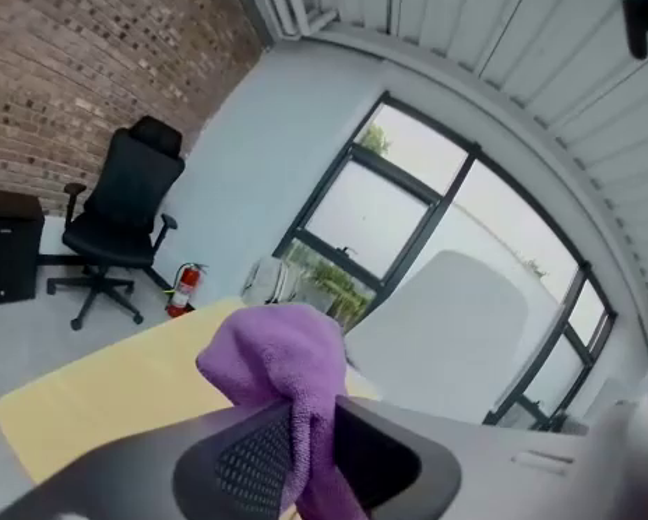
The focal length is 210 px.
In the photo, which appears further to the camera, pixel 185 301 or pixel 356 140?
pixel 356 140

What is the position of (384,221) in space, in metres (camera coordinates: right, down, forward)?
(0.490, -0.316, 1.694)

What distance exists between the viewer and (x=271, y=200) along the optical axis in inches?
59.19

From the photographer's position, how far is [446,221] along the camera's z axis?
1.640m

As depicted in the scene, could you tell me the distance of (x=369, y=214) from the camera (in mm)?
1713

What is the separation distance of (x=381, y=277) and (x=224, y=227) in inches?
51.32

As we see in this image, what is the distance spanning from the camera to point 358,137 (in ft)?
5.672

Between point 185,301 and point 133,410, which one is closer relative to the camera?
point 133,410

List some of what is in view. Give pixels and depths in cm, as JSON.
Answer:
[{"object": "shade", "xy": [442, 327], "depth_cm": 18.9}, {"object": "cloth", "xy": [275, 348], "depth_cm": 9.8}]

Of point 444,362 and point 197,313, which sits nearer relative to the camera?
point 444,362

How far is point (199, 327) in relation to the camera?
1.313 ft

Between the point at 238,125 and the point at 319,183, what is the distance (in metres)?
0.869

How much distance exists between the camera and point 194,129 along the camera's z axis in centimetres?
154.2

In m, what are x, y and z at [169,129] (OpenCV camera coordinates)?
(-0.977, -0.899, 1.094)

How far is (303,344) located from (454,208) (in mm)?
1955

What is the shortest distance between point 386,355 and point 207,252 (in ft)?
5.488

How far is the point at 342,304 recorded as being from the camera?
1.749 metres

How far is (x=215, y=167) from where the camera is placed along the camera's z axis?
159.5 centimetres
